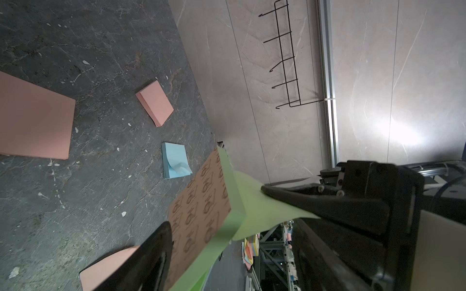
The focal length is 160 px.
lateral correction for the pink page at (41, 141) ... left
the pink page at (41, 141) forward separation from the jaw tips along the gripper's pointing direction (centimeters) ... 9.8
